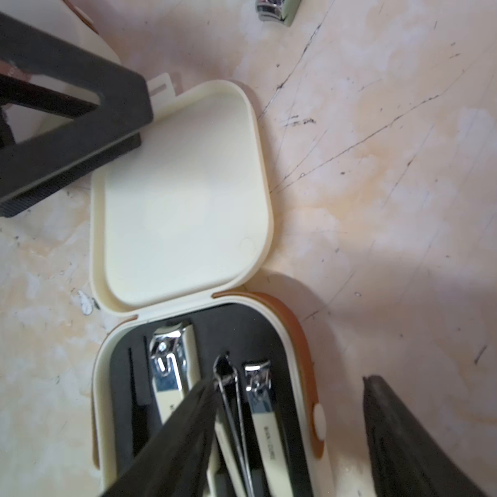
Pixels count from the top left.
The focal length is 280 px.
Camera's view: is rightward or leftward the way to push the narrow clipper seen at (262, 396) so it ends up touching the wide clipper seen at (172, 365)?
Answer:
Leftward.
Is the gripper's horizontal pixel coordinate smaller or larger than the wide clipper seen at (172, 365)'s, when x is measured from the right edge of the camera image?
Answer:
Smaller.
